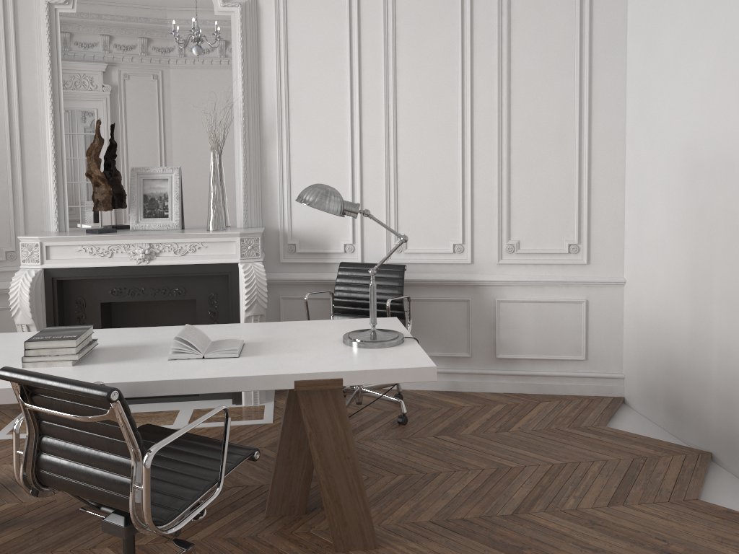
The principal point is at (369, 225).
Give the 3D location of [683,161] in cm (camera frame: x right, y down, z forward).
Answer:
(175, -36, 355)

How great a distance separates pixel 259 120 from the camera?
4.50 metres

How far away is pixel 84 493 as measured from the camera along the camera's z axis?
1863mm

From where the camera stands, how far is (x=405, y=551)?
2.50 m

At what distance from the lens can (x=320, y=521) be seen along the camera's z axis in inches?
108

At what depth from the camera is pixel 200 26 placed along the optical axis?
172 inches

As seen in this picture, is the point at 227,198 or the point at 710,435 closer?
the point at 710,435

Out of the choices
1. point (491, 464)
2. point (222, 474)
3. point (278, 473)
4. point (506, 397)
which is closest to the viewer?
point (222, 474)

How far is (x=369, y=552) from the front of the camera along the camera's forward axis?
2501 mm

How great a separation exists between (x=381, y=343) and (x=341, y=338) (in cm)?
25

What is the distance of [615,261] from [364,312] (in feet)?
5.55

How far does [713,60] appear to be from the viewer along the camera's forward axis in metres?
3.28

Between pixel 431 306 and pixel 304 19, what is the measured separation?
2.17 metres

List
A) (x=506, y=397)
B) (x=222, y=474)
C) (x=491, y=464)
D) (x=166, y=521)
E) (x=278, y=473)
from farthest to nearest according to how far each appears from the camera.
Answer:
(x=506, y=397), (x=491, y=464), (x=278, y=473), (x=222, y=474), (x=166, y=521)

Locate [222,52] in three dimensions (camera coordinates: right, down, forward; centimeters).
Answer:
(-101, -119, 439)

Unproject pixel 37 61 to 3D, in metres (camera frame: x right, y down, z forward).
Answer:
(-2.23, -1.10, 4.28)

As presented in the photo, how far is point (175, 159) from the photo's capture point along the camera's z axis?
4.40 meters

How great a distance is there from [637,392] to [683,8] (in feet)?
7.65

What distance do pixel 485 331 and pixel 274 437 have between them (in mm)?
1595

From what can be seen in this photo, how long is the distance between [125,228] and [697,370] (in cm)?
366

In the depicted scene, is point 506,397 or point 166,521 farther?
point 506,397

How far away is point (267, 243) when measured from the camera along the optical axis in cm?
455

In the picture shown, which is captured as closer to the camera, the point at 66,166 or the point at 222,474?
the point at 222,474
